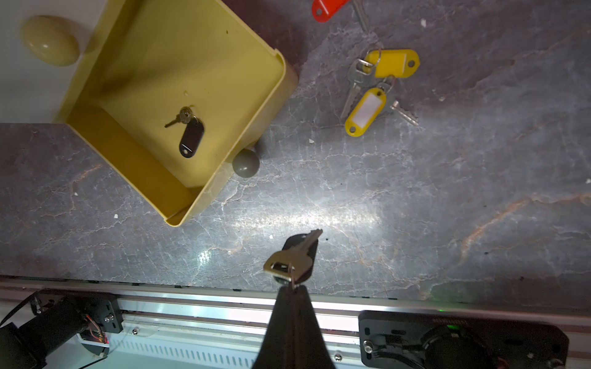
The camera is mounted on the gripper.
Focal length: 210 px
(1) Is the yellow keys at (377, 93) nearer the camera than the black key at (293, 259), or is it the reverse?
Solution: the black key
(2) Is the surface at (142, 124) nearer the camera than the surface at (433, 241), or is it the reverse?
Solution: the surface at (433, 241)
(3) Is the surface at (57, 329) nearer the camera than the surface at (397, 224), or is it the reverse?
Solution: the surface at (397, 224)
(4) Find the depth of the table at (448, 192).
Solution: 211 millimetres
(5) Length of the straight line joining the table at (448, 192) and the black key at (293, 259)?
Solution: 192 millimetres
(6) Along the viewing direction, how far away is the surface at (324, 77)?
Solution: 213 millimetres
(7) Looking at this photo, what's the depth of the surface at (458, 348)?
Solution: 209 millimetres
